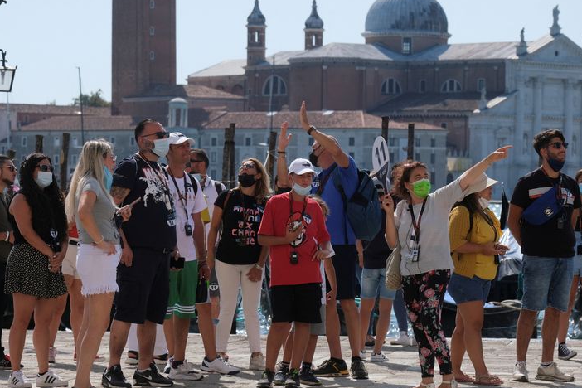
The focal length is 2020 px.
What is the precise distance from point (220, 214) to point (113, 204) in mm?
1835

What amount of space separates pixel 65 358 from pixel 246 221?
6.98 feet

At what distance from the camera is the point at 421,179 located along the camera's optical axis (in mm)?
11224

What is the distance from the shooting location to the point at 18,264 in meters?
11.7

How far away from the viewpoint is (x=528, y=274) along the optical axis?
12.6 m

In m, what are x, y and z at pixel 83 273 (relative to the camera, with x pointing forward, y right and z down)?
(10.92, -1.12, 0.43)

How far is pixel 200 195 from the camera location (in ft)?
41.5

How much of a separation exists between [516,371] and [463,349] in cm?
38

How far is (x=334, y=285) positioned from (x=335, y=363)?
0.51 metres

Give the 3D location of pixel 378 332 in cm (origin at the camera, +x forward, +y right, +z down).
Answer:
(1432, 62, 98)

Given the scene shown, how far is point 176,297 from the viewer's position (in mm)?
12563

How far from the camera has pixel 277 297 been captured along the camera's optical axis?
11.7 metres

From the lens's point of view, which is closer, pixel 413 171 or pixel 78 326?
pixel 413 171

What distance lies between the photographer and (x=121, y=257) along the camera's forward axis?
11539mm

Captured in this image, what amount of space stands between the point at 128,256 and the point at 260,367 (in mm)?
2038

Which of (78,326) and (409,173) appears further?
(78,326)

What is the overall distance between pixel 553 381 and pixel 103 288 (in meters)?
3.00

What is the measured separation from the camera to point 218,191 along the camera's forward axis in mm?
14623

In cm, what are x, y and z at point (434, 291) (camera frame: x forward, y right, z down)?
(1121, 80, 54)

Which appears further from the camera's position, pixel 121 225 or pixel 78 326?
pixel 78 326

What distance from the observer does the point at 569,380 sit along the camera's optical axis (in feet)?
40.2
